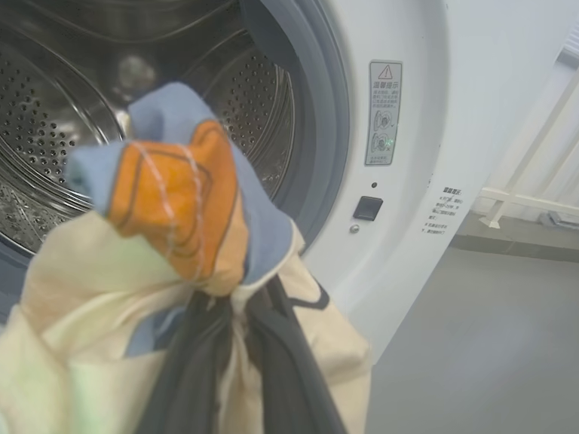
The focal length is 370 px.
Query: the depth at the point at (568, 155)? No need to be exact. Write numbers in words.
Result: One hundred fifty-nine centimetres
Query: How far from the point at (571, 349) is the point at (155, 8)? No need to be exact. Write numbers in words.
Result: One hundred forty-four centimetres
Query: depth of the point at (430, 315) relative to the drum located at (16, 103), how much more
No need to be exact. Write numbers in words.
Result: Fifty-nine centimetres
